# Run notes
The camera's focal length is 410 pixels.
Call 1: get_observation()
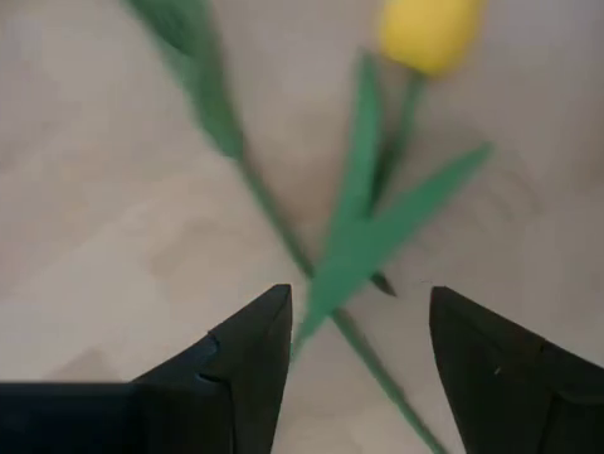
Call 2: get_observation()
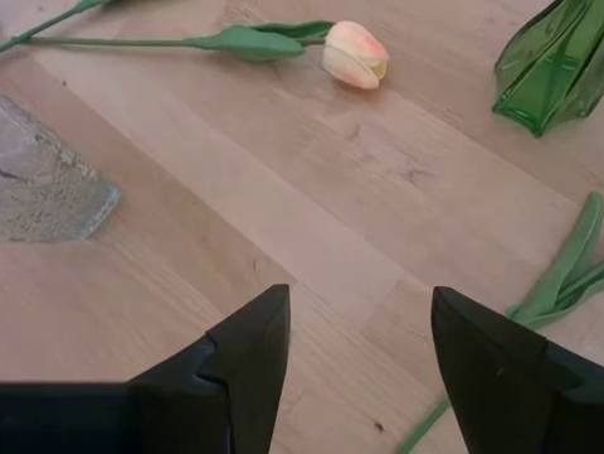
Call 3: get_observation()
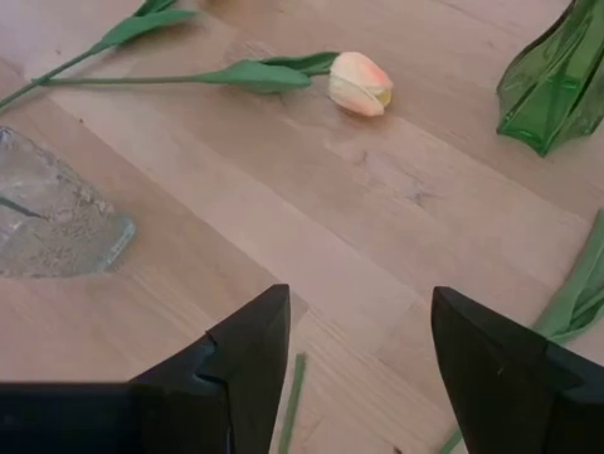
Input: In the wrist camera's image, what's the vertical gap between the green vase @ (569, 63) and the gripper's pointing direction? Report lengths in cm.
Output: Up 6.3 cm.
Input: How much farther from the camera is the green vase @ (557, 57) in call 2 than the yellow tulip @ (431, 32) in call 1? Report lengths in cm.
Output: 7.9 cm.
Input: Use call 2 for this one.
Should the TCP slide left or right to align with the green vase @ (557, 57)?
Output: Right.
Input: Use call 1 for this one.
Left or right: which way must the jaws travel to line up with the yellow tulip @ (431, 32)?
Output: Right.
